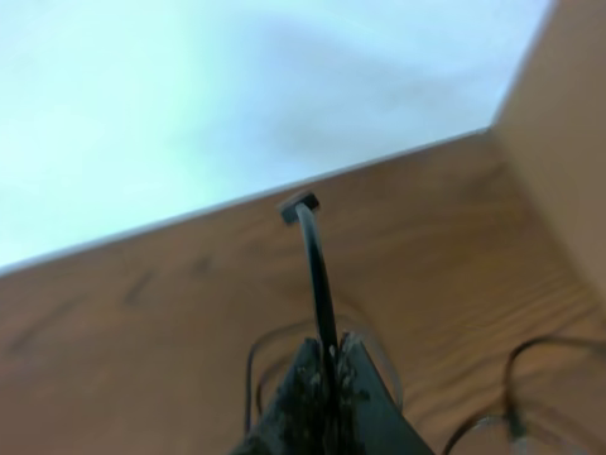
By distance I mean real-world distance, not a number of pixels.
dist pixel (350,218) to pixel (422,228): 0.098 m
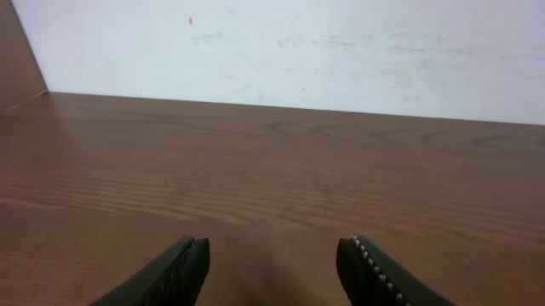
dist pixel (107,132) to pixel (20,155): 0.124 m
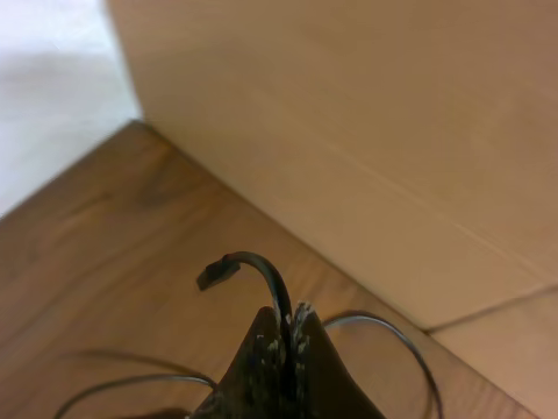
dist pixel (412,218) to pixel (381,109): 0.089 m
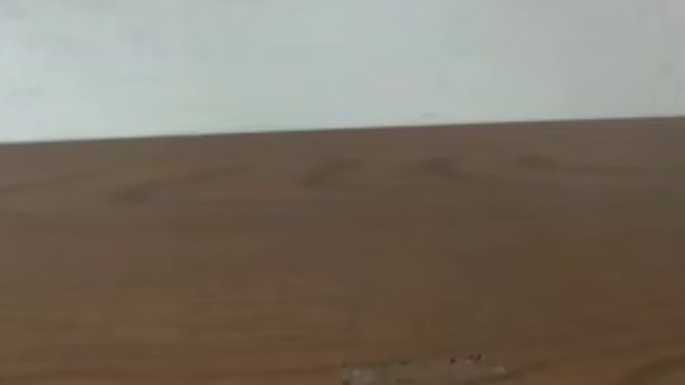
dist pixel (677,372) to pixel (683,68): 0.342 m
